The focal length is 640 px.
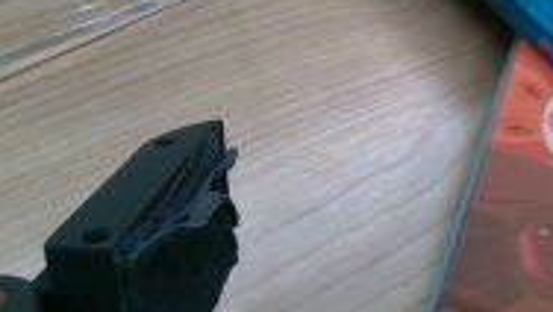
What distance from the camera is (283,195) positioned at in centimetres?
15.8

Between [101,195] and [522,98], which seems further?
[522,98]

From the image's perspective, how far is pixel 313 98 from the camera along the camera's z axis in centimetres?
17.0

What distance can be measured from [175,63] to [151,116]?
1.7cm

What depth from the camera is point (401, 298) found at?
14.8 centimetres

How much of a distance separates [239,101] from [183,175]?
0.270 ft

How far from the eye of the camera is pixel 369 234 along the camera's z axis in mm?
155

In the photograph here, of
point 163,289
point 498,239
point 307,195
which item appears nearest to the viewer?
point 163,289

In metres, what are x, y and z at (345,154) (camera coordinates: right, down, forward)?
(0.018, 0.000, 0.163)

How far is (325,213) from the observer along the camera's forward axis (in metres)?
0.16

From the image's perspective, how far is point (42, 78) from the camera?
17.0 cm

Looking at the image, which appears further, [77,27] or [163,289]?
[77,27]

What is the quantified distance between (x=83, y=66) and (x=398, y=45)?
8.3 centimetres

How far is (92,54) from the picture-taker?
0.570ft

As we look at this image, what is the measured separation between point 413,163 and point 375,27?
43mm

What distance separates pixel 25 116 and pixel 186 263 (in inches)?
3.89

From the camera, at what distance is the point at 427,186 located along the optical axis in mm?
160

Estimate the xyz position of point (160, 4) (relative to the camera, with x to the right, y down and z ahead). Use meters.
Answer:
(-0.031, -0.041, 0.181)

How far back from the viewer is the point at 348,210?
15.7cm

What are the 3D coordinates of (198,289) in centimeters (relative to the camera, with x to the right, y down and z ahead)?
(-1.0, 1.7, 8.6)

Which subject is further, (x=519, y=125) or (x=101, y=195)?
(x=519, y=125)

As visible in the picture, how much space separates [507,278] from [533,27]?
0.06 metres

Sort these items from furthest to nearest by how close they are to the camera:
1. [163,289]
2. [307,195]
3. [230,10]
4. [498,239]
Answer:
[230,10]
[307,195]
[498,239]
[163,289]
